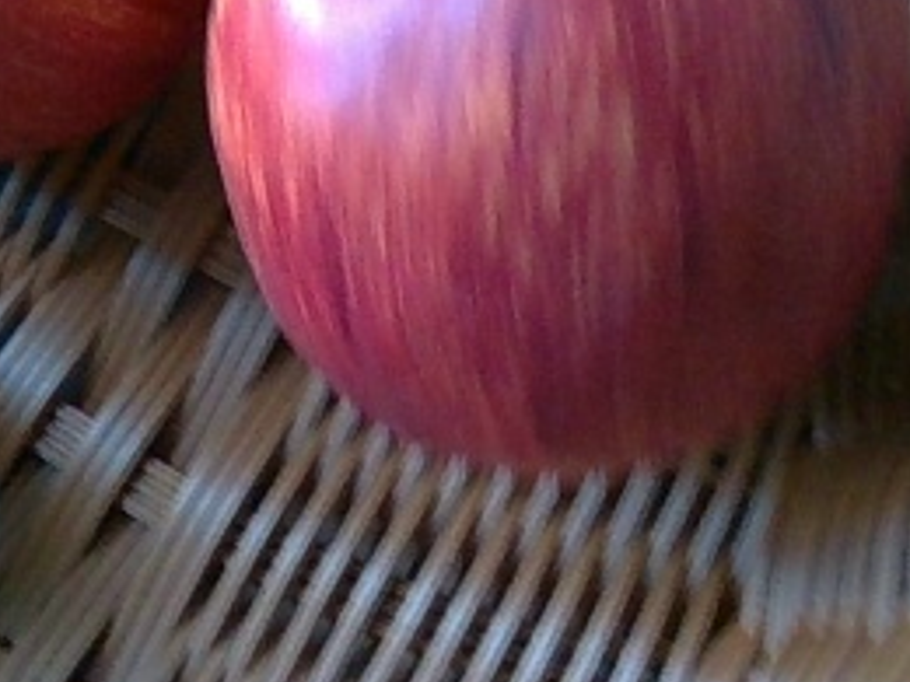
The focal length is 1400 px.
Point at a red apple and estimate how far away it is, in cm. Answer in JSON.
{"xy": [565, 75], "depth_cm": 11.9}
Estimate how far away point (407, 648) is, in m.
0.176
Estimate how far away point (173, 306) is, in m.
0.197
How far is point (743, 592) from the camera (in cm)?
17.2
